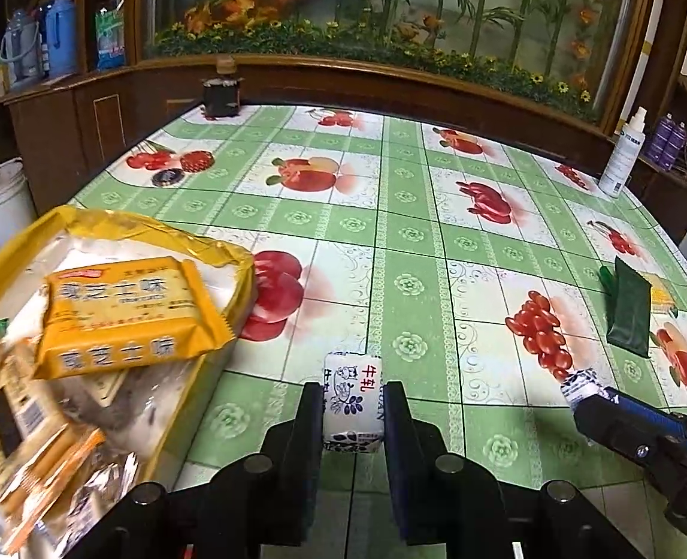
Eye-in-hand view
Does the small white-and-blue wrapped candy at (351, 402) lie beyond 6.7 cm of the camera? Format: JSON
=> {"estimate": true}
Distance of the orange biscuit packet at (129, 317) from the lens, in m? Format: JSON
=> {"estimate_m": 0.145}
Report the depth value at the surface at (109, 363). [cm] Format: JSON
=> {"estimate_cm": 13.5}
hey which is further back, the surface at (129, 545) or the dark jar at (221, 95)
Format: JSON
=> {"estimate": "dark jar at (221, 95)"}
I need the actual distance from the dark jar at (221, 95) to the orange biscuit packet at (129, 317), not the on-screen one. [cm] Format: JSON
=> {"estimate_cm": 46.2}
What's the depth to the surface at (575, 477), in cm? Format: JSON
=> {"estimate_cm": 16.4}
